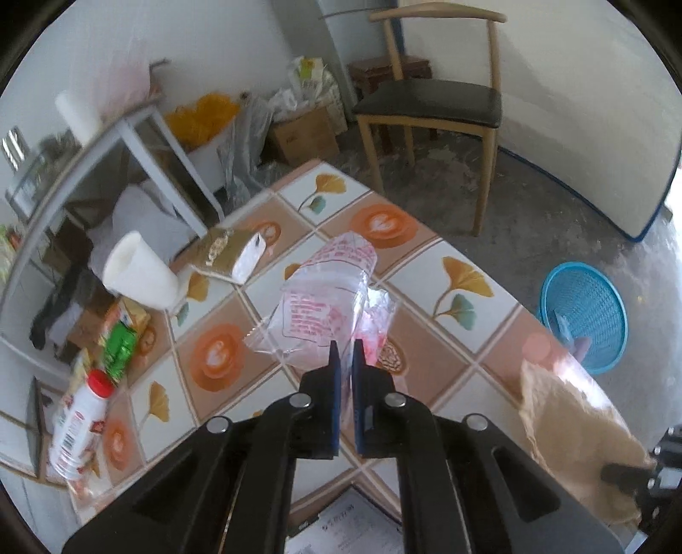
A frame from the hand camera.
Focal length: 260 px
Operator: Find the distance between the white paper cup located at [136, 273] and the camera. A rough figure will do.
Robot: Approximately 8 in.
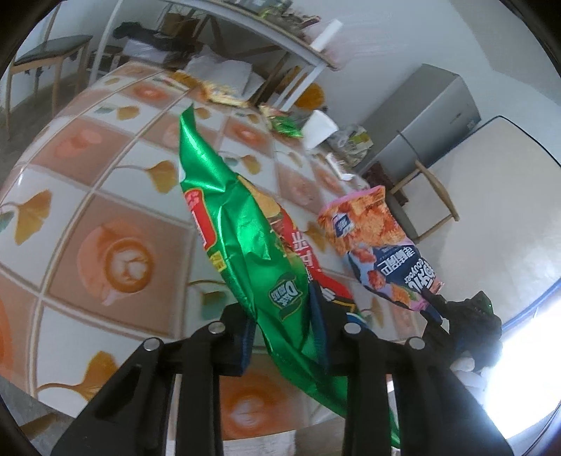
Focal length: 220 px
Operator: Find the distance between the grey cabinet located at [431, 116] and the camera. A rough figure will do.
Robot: Approximately 50 in.
